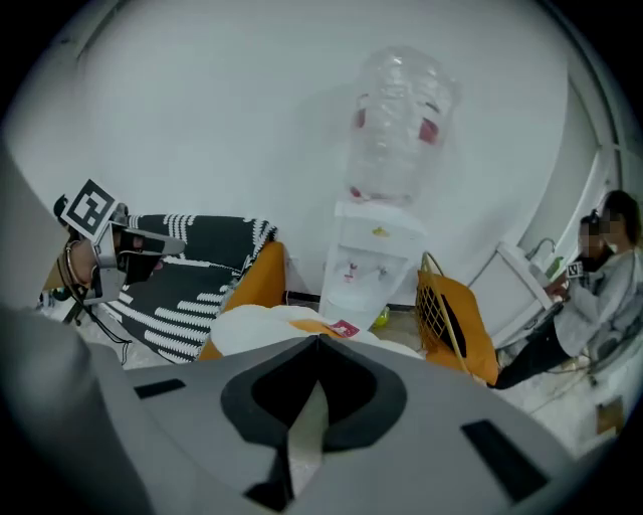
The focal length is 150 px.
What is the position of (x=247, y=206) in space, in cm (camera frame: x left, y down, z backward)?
(36.4, -27.7, -70.0)

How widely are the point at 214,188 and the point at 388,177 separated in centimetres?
79.4

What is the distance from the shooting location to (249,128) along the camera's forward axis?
47.1 centimetres

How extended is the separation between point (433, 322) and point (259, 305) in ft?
2.09

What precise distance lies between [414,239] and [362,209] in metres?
0.18

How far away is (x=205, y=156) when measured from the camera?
1.769ft

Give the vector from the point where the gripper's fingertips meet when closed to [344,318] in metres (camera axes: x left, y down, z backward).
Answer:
(-0.129, 0.232, -0.625)

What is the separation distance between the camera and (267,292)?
0.67 metres

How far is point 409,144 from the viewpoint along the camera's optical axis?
11.69 inches

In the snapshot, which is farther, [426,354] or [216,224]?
[216,224]

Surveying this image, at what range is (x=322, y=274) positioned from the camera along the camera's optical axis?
94.5 centimetres

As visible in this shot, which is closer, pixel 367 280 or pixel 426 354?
pixel 426 354

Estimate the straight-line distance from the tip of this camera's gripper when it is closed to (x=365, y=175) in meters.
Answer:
0.46

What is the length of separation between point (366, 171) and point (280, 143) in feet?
1.24

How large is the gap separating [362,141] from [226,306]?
26.91 inches

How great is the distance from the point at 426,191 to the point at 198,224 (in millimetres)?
1181

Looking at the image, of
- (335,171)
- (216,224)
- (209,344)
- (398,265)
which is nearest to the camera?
(209,344)

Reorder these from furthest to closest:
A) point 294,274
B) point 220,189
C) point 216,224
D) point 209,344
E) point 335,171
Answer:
1. point 294,274
2. point 216,224
3. point 220,189
4. point 335,171
5. point 209,344

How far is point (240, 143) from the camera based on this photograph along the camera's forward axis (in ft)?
1.67

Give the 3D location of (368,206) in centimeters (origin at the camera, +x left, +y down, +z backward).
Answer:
(-14.9, -17.0, -44.2)

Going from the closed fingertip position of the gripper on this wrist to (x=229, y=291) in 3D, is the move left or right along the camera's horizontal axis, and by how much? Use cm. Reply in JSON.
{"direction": "left", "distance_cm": 42.9}

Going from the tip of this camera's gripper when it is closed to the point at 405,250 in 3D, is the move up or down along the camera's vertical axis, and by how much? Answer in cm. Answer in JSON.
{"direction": "up", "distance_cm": 8.7}

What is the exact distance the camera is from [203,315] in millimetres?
562

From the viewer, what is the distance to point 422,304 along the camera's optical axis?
0.53 m

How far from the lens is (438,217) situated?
2.013 feet

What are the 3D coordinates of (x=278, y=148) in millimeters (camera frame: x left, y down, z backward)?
(167, -462, -525)

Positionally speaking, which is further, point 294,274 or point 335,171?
point 294,274
